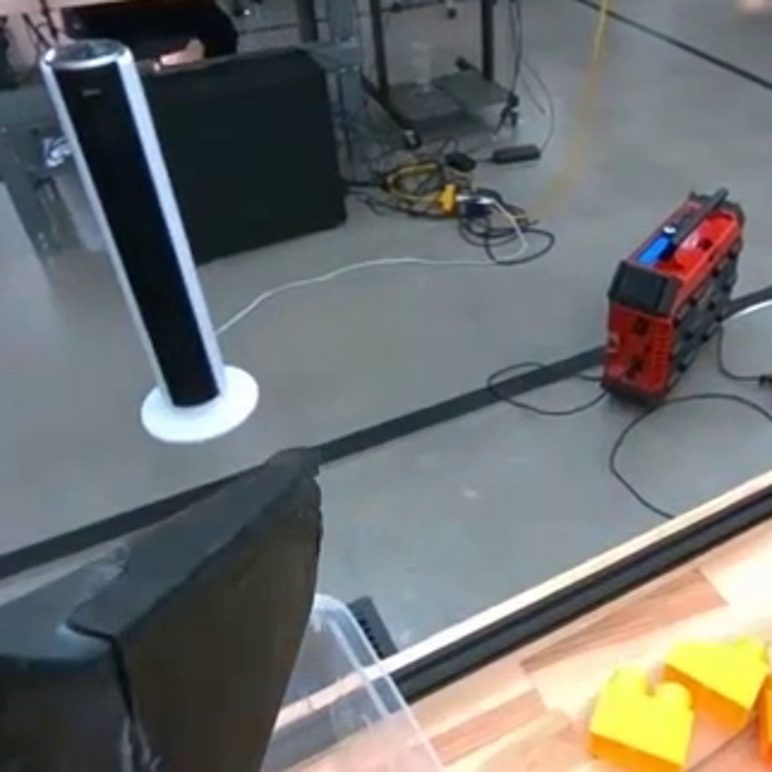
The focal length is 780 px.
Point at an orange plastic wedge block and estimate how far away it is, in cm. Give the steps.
Position in the image: (643, 722)
Endpoints: (595, 710), (691, 734)
Apparent span = √((691 − 595)² + (734 − 710)²) = 99 px
True span ≈ 6.4 cm
Depth = focal length × true span / apparent span = 780 × 6.4 / 99 = 50.4 cm
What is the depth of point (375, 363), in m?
2.214
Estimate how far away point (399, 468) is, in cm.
189.0
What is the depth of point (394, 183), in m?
3.050
